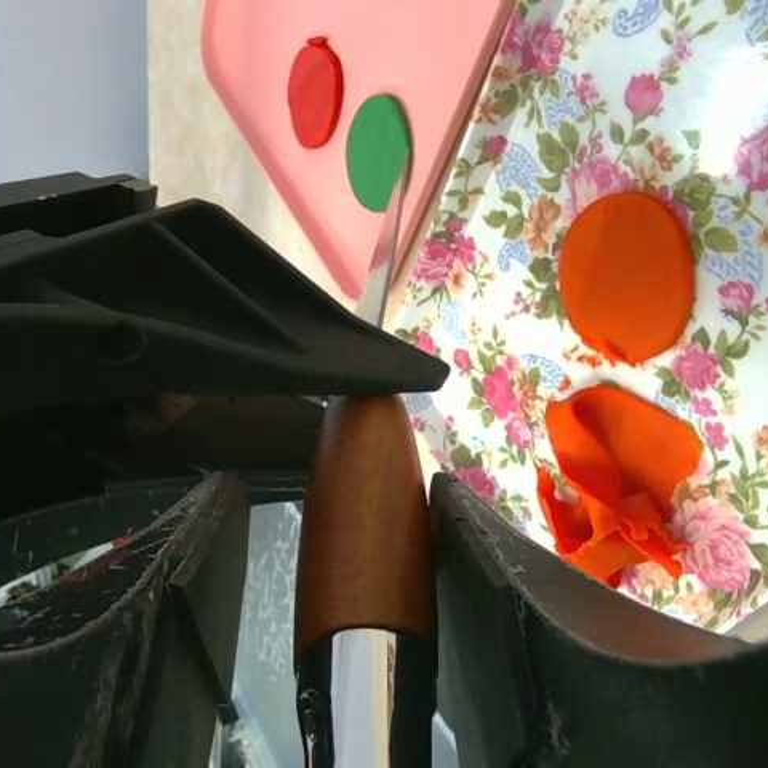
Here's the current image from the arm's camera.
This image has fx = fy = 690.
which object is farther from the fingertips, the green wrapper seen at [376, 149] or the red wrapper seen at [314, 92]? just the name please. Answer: The red wrapper.
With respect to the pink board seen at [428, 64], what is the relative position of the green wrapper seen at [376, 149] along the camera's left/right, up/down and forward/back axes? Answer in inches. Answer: Left by 0.9 inches, then down by 1.1 inches, then forward by 1.7 inches.
